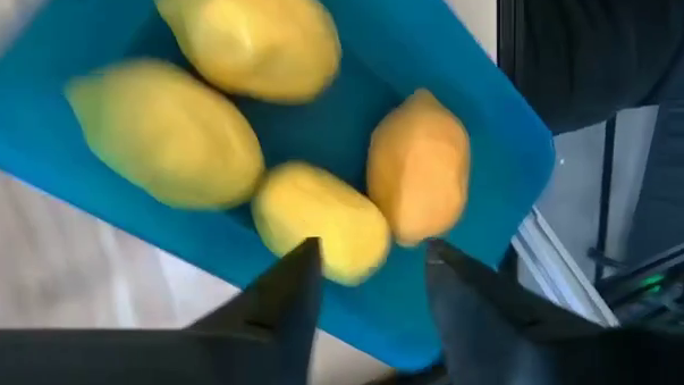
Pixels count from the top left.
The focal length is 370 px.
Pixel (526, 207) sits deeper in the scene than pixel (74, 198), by 75 mm.
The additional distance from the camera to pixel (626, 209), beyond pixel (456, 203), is 1306 mm.
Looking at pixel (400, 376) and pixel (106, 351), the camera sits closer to pixel (106, 351).
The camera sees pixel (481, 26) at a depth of 226 mm.
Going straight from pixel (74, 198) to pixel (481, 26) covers 228 mm.
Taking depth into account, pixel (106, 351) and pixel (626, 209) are 1851 mm apart.
